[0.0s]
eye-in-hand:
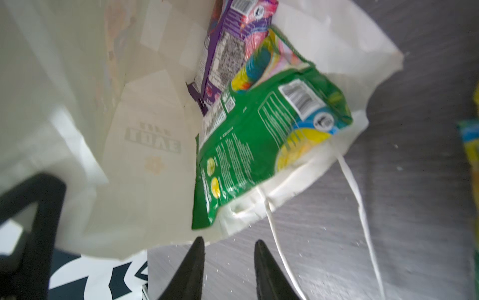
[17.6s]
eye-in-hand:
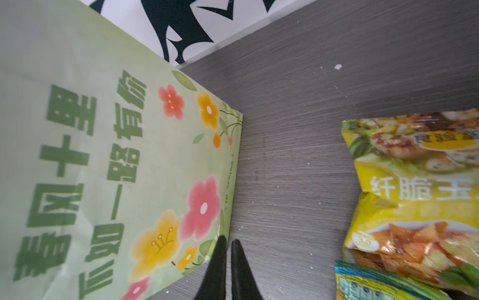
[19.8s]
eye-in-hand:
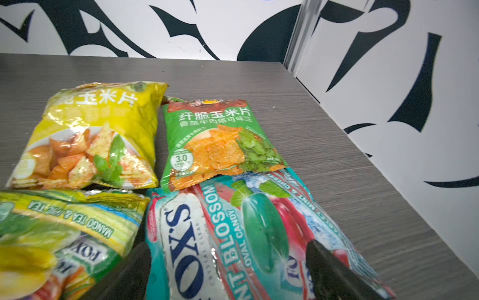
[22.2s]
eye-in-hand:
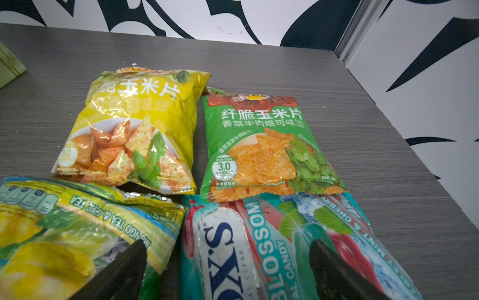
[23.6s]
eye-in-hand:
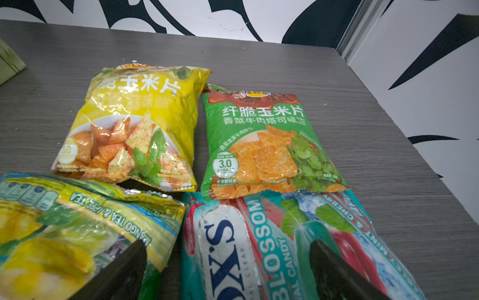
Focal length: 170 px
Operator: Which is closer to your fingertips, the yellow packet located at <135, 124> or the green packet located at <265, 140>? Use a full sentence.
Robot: Of the yellow packet located at <135, 124> and the green packet located at <265, 140>, the one with less distance to the fingertips is the green packet.
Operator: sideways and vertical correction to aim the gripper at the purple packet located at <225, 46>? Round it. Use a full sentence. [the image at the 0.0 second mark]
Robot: Depth aside, aligning with the purple packet located at <225, 46> needs a move of 0cm left and 10cm up.
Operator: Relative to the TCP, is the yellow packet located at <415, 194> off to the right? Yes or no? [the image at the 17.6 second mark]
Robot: Yes
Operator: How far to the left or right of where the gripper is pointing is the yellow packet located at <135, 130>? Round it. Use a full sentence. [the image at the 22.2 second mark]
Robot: The lateral move that lines the hand up with the yellow packet located at <135, 130> is 8cm left.
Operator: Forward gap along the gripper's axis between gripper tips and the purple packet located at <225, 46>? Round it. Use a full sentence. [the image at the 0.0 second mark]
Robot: In the gripper's forward direction, the gap from the tips to the purple packet located at <225, 46> measures 17cm.
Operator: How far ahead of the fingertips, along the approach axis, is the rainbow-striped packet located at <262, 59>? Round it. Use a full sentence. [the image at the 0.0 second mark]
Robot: The forward offset of the rainbow-striped packet located at <262, 59> from the gripper's fingertips along the tool axis is 11cm.
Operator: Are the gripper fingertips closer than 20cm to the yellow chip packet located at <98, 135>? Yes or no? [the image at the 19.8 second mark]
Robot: Yes
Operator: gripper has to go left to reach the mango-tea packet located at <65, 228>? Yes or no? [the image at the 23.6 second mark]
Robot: Yes
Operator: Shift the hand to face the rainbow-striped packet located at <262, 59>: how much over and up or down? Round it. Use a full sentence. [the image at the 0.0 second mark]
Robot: In the plane normal to the approach direction, the tool must move to align with the rainbow-striped packet located at <262, 59> by 3cm right and 9cm up.
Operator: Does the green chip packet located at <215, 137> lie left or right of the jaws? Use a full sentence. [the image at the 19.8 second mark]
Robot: The green chip packet located at <215, 137> is positioned to the gripper's left.
